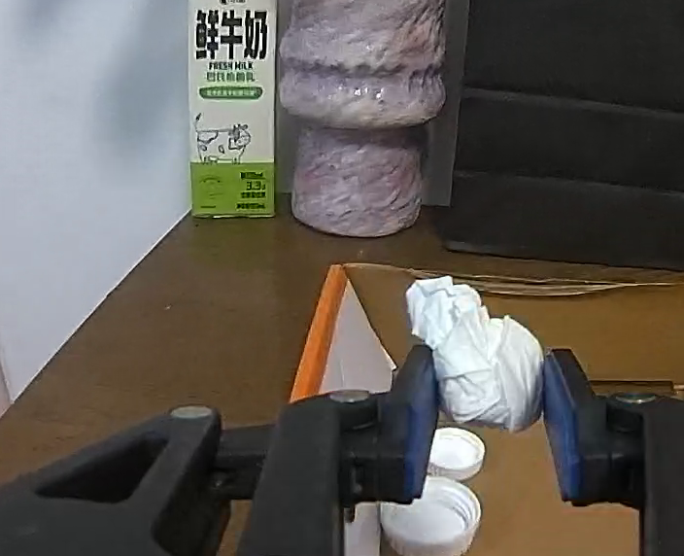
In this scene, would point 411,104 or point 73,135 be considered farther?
point 73,135

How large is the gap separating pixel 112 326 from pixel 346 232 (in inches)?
8.46

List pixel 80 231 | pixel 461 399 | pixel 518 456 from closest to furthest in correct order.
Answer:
pixel 461 399 → pixel 518 456 → pixel 80 231

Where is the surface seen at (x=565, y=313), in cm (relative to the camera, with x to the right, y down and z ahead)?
(11.9, 2.0, 37.6)

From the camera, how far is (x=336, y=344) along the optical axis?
1.072ft

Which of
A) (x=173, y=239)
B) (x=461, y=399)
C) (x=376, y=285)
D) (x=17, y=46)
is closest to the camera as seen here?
(x=461, y=399)

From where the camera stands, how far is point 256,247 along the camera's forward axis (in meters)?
0.57

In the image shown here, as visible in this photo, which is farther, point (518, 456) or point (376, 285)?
point (376, 285)

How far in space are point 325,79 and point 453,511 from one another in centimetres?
34.5

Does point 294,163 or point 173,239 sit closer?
point 173,239

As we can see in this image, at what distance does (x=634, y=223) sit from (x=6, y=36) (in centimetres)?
66.2

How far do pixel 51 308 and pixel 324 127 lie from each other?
48.2cm

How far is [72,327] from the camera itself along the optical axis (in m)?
0.85

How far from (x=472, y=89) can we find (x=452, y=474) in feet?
1.00

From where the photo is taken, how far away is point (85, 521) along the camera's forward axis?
0.240ft

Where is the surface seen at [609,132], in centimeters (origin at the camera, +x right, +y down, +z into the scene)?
(20.0, -10.8, 51.1)

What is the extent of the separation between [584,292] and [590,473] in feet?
0.93

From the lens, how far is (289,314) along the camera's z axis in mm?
478

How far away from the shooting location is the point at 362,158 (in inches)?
22.10

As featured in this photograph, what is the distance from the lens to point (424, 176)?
2.035ft

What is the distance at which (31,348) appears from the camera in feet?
2.89

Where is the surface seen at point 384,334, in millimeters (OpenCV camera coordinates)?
(22, 31, 393)

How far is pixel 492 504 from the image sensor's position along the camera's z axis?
1.038 feet
